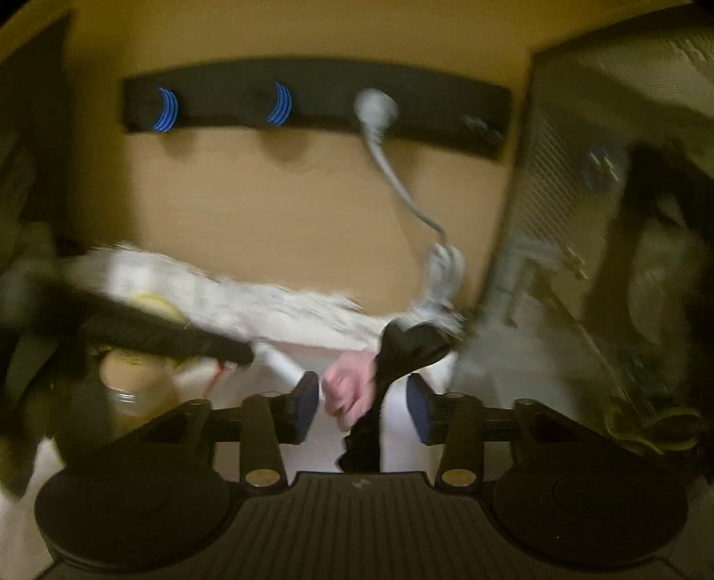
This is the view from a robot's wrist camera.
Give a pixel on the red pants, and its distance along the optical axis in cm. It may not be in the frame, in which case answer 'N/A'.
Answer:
N/A
